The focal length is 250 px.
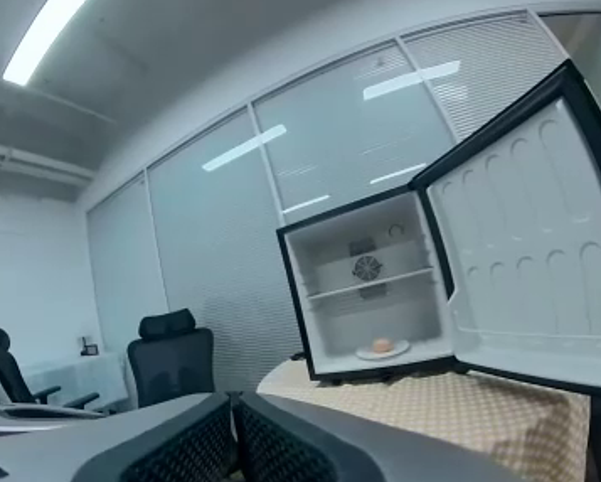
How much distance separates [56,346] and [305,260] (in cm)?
259.0

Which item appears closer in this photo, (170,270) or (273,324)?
(273,324)

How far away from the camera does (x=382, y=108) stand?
4.925 feet

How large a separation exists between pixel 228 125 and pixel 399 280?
5.280ft

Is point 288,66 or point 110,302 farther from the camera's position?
point 110,302

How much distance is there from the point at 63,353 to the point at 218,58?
123.43 inches

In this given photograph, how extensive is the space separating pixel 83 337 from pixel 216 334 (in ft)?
5.419

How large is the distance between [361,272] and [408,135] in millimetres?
997

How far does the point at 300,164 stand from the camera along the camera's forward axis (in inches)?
63.15

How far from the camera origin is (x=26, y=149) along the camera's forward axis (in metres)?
1.656

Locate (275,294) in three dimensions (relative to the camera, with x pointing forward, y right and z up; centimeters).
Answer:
(154.8, -14.9, -32.7)

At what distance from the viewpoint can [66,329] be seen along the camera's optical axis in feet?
5.677

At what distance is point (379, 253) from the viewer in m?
0.876

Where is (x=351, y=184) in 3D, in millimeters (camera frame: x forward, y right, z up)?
(1506, 295, 325)

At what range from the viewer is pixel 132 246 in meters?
1.965

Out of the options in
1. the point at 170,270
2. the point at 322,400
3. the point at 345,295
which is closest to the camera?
the point at 322,400

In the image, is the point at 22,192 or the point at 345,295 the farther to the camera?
the point at 22,192

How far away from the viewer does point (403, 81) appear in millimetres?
1484

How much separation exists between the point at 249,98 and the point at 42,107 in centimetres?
229.6

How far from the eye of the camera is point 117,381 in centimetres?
170.2

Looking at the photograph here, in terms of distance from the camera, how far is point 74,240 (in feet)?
6.962

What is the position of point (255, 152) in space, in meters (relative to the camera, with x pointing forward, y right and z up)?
(1.700, -0.292, 0.611)

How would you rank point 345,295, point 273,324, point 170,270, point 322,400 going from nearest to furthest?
point 322,400 < point 345,295 < point 273,324 < point 170,270
